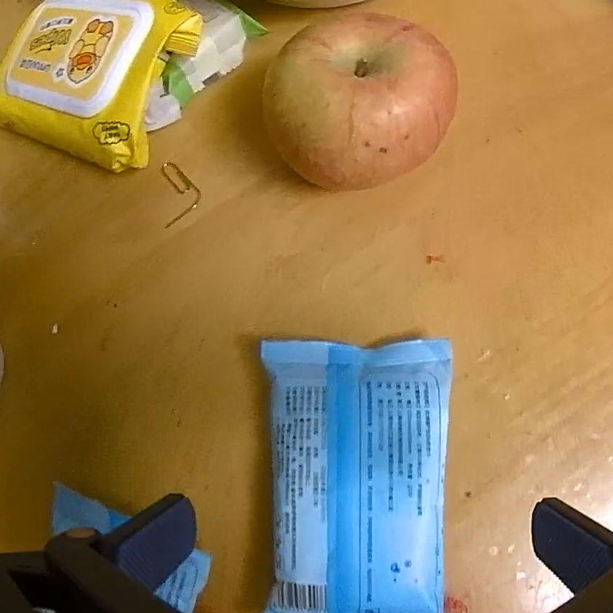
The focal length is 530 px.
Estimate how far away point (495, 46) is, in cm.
23.4
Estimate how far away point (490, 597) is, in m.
0.206
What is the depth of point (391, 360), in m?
0.205
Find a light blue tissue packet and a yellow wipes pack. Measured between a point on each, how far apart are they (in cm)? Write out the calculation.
Light blue tissue packet: at (358, 422), depth ≈ 19.3 cm
Yellow wipes pack: at (73, 80), depth ≈ 18.5 cm
Offset in the image plane ≈ 19.6 cm
Depth offset = 19.3 − 18.5 = 0.8 cm
Straight-line distance = √(offset in the image plane² + depth offset²) = √(19.6² + 0.8²) = 19.6 cm
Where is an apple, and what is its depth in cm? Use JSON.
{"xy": [358, 100], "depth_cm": 16.0}
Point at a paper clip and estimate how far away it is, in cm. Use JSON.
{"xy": [175, 177], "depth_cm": 22.4}
